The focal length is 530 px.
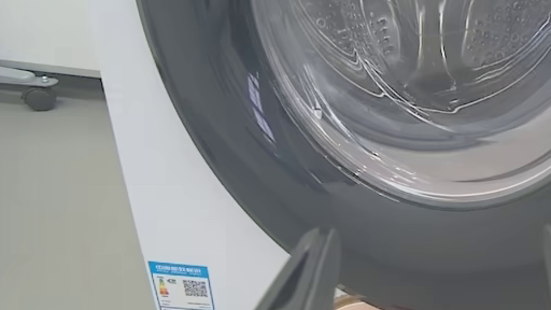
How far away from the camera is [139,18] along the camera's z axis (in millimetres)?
474

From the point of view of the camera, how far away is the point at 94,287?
2.326 ft

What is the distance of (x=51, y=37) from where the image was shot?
46.65 inches

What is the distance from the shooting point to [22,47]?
1.220 metres
